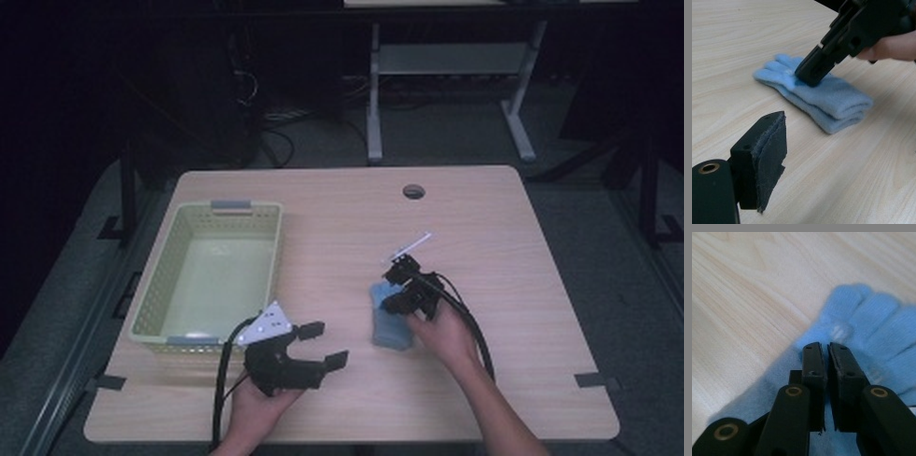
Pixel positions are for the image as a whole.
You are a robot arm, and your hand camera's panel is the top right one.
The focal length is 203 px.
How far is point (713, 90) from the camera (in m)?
0.206
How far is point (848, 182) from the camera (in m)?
0.174
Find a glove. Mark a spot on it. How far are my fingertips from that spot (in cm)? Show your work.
Where the fingertips would meet: at (852, 125), depth ≈ 11.4 cm
Glove: at (837, 99), depth ≈ 20.3 cm
Forward = object depth − fingertip depth = 20.3 − 11.4 = 8.9 cm
Right of the fingertips ≈ -0.6 cm
Down from the fingertips ≈ -2.0 cm
Straight-line distance = √(forward² + right² + down²) = √(8.9² + (-0.6)² + (-2.0)²) = 9.1 cm
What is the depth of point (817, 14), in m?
0.463
